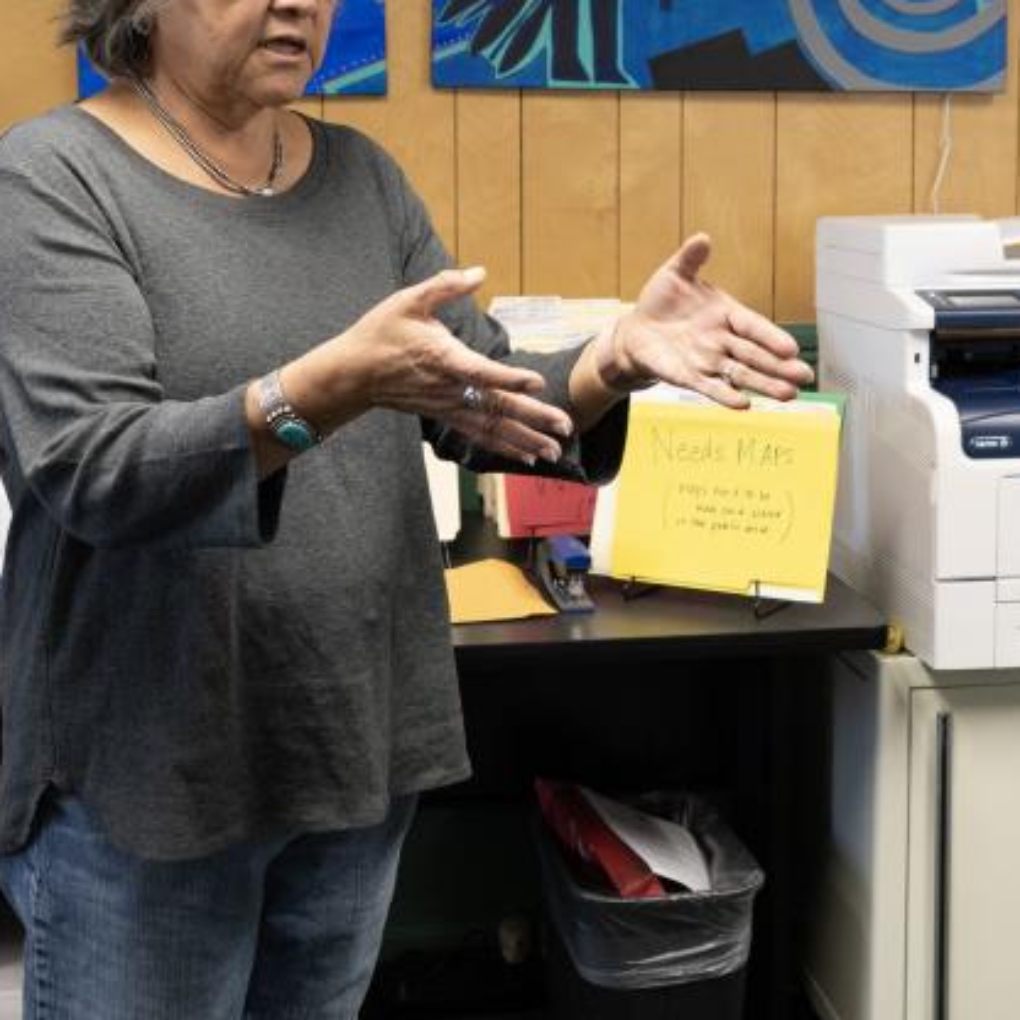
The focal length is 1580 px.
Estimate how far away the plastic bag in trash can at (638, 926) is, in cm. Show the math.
Edge pixels: (541, 881), (764, 881)
Physical size: about 29.6 cm
Size in the image = 764 - 541 = 223 px
Depth = focal length * physical size / size in the image = 1580 * 29.6 / 223 = 209.7 cm
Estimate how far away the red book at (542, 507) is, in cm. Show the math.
Edge pixels: (489, 507), (595, 507)
Physical size: about 14.8 cm
Size in the image = 595 - 489 = 106 px
Depth = focal length * physical size / size in the image = 1580 * 14.8 / 106 = 220.6 cm
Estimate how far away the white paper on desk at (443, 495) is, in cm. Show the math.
Edge pixels: (431, 447), (446, 543)
Physical size: about 13.7 cm
Size in the image = sqrt((446 - 431)^2 + (543 - 447)^2) = 97 px
Depth = focal length * physical size / size in the image = 1580 * 13.7 / 97 = 223.2 cm
